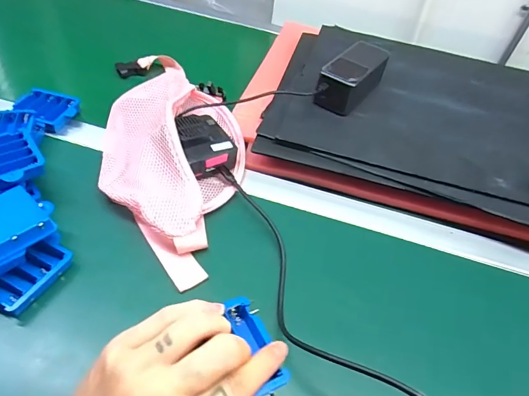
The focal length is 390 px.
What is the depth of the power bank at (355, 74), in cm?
53.9
